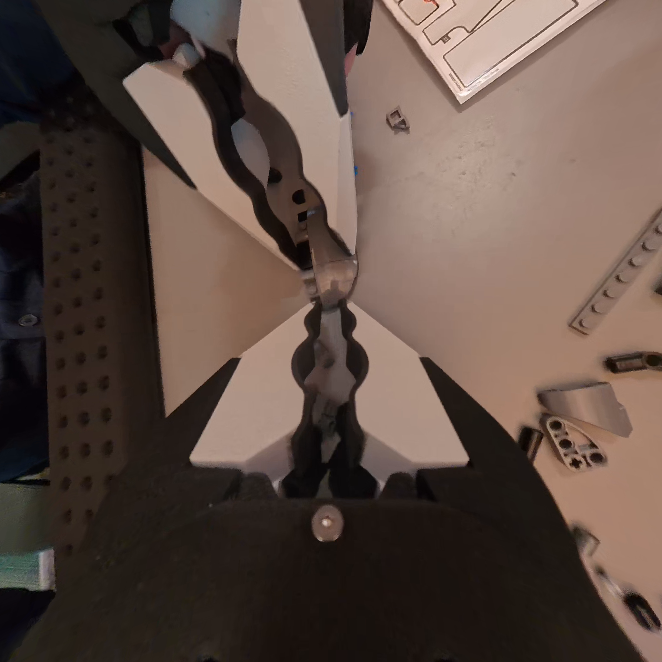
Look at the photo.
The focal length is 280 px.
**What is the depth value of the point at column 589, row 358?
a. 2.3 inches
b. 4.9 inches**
b

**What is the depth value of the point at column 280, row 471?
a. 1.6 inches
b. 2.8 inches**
b

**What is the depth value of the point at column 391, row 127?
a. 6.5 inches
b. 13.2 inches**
a

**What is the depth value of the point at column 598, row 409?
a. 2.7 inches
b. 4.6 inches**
b

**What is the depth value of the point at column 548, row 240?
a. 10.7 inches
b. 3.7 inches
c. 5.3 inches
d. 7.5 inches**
c

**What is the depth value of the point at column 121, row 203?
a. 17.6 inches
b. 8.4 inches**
b

